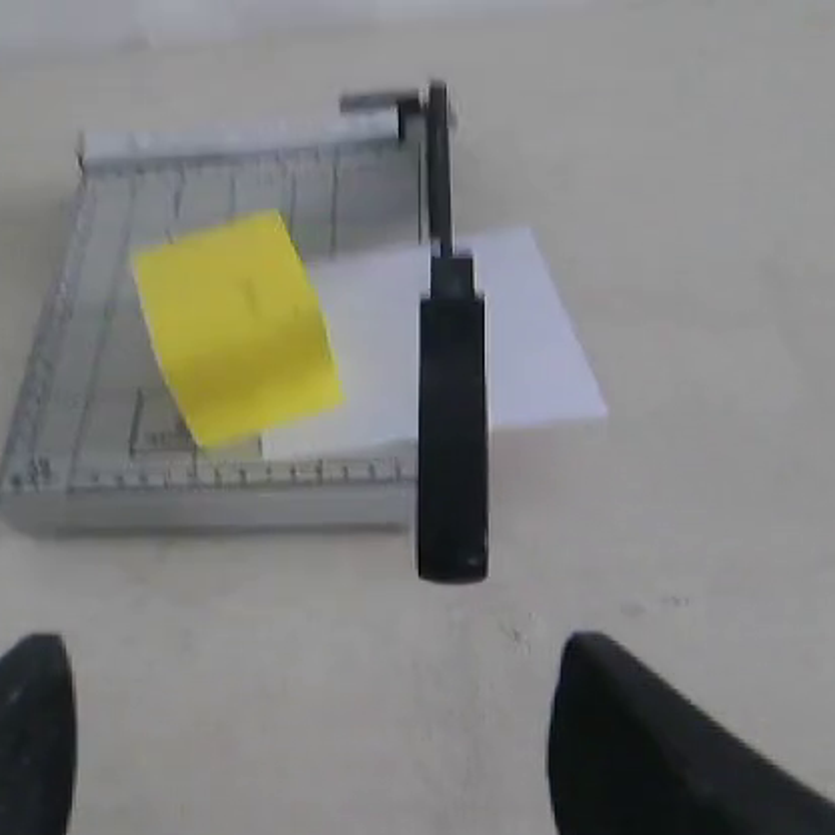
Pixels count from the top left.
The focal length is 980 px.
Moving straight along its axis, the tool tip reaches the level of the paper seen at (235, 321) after 23 centimeters.
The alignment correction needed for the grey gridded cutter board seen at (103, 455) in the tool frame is 8 centimeters left and 7 centimeters down.
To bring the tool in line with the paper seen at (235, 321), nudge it left.
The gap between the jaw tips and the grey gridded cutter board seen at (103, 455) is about 29 centimeters.
